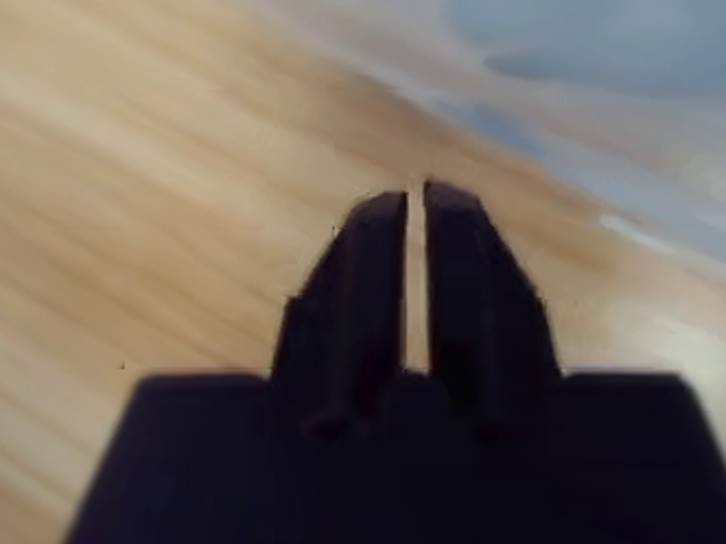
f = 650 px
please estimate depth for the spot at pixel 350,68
20.7 cm
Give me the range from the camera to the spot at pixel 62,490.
25.3 cm
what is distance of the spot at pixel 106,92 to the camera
23.2 cm
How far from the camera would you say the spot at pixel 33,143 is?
24.2 cm
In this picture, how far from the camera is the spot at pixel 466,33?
19.7 cm
